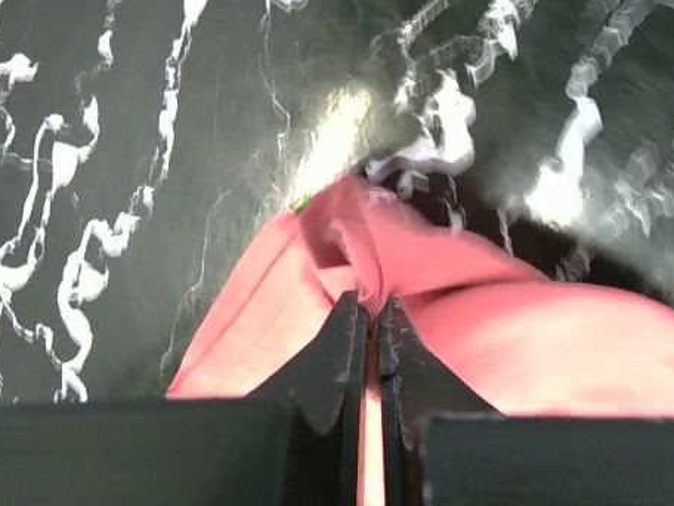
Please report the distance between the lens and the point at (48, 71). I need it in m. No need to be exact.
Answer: The depth is 0.28 metres.
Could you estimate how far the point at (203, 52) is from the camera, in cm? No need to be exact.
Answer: It's about 27 centimetres away.
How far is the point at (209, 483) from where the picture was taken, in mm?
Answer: About 32 millimetres from the camera.
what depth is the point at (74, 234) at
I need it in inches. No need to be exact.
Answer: Approximately 12 inches.
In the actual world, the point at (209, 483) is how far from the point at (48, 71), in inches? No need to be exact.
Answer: Best guess: 12 inches.
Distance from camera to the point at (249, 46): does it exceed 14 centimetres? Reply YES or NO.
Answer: YES
